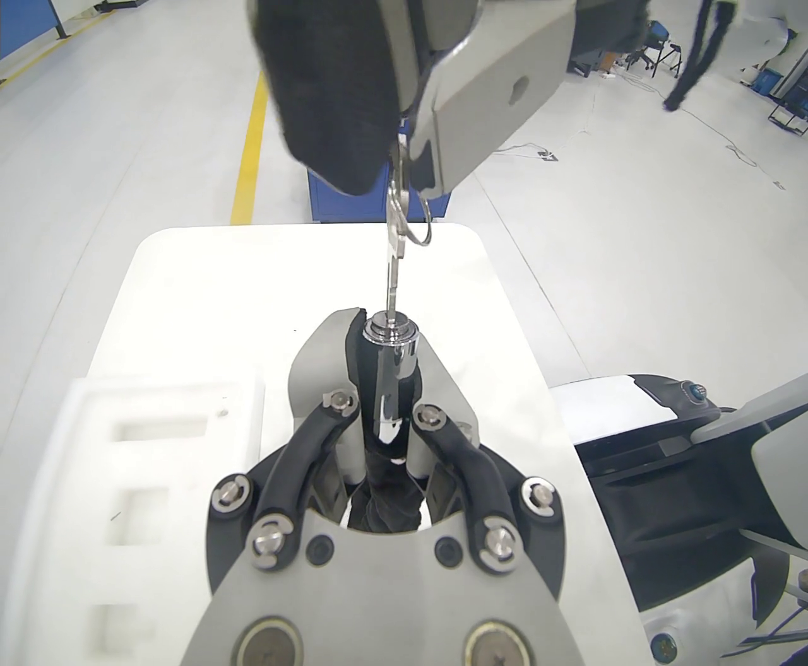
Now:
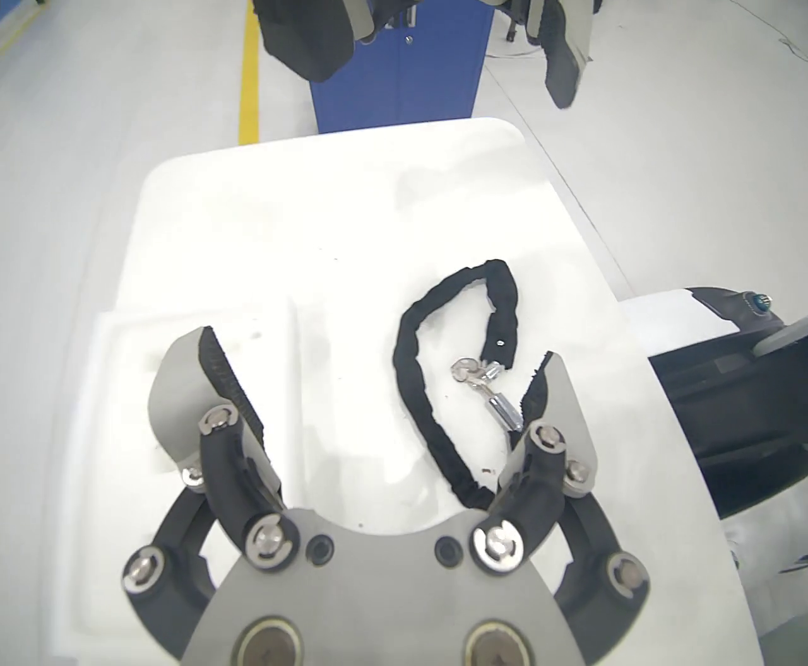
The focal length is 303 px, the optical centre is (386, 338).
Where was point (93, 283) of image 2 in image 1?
[64, 317]
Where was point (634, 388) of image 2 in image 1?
[562, 482]
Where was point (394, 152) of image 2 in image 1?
[370, 246]
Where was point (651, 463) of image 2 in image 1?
[575, 557]
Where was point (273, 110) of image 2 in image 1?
[270, 174]
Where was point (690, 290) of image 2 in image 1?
[633, 377]
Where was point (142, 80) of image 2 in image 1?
[150, 127]
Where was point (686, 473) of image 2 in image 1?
[607, 568]
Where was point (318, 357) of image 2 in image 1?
[278, 437]
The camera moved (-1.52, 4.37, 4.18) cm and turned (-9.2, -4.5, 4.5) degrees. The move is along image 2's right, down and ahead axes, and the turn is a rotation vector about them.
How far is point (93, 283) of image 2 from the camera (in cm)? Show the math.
Match in image 1: (64, 317)
Lens distortion: too large to triangulate
Depth: about 105.9 cm
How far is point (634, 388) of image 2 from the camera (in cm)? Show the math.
Match in image 1: (562, 482)
Lens distortion: too large to triangulate
Depth: about 30.5 cm
